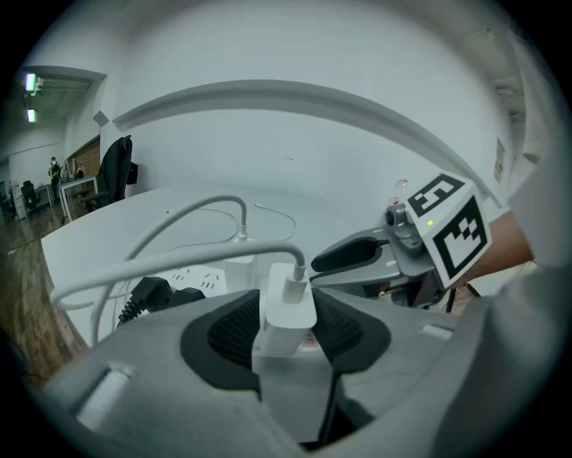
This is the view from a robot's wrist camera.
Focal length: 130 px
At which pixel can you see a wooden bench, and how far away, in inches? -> I don't see a wooden bench.
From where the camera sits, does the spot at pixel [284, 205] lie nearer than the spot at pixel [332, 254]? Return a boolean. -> False
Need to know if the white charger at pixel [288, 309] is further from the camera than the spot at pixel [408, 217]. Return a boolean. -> False
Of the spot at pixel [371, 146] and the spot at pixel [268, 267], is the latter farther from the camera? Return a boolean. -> False
